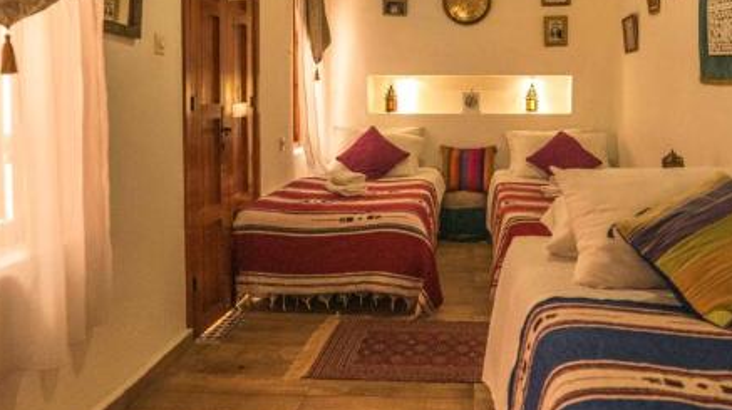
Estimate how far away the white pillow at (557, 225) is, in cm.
227.1
